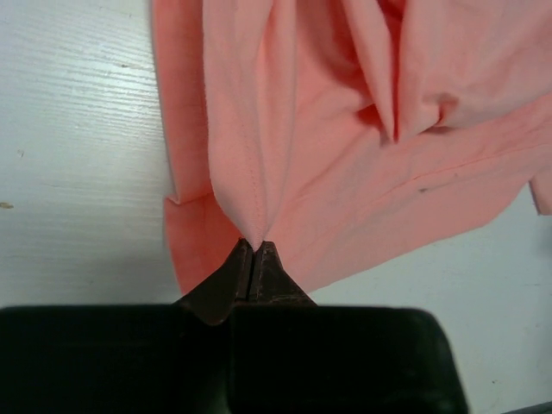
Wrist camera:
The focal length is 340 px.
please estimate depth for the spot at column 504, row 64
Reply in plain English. In camera coordinates, the spot at column 504, row 64 has a depth of 25.9 centimetres.
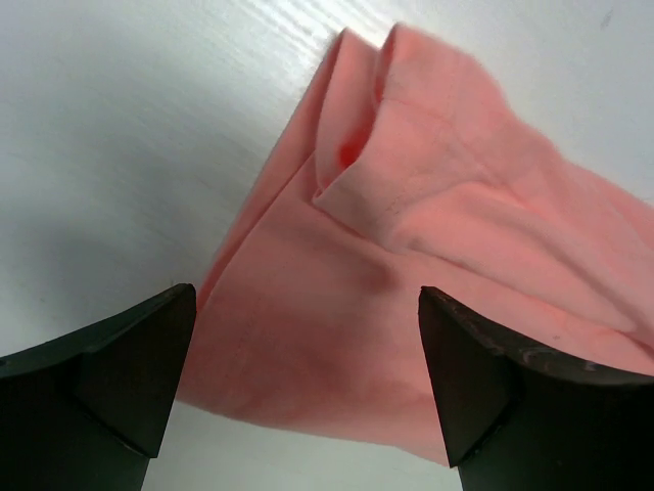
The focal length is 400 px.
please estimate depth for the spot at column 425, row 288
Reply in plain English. In camera coordinates, the spot at column 425, row 288 has a depth of 14.1 centimetres.
